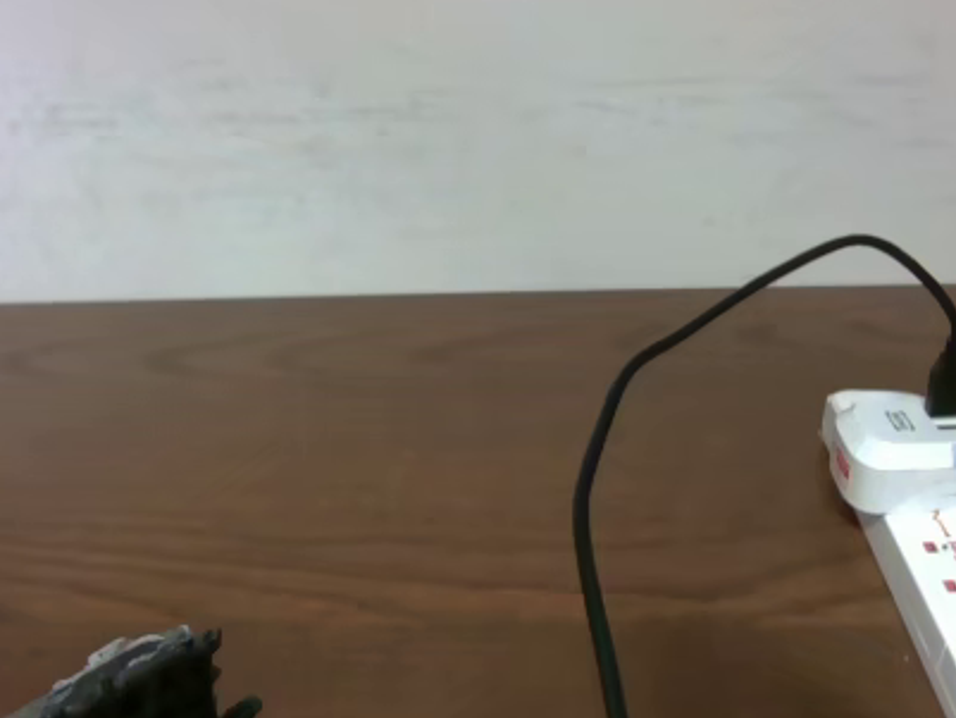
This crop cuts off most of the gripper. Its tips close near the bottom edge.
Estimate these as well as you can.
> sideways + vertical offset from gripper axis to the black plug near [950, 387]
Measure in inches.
right: 6.2 inches; down: 2.3 inches
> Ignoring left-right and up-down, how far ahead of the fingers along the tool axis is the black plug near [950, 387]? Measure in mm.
236 millimeters
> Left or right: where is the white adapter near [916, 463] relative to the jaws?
right
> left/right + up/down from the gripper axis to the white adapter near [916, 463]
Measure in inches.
right: 5.6 inches; down: 3.4 inches
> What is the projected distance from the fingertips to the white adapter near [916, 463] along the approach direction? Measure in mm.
218 millimeters
